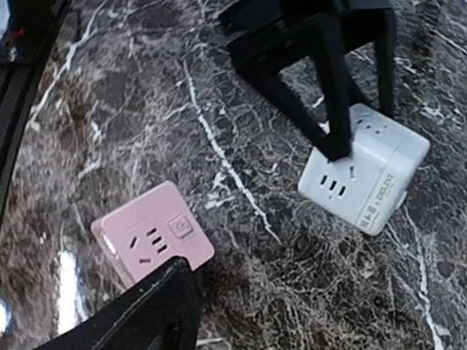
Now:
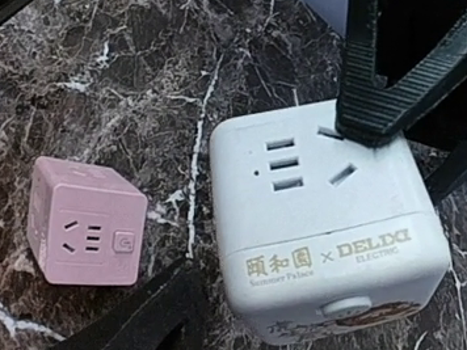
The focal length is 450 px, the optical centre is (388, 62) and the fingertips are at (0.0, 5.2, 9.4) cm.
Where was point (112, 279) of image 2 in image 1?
[196, 262]
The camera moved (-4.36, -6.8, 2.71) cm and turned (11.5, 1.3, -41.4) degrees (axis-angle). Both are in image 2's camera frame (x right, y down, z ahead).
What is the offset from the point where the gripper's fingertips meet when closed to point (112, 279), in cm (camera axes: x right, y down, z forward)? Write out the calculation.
Same point in image 1: (196, 262)
Lens distortion: too large to triangulate
Estimated depth ~ 20.4 cm
Right of the camera ~ -15.9 cm
Down from the camera ~ 12.5 cm
From the fingertips = (right, down, depth) - fingertips = (-15.9, 12.5, 20.4) - (0.0, 5.2, 9.4) = (-15.9, 7.3, 11.0) cm
Is that point where the fingertips would close? no
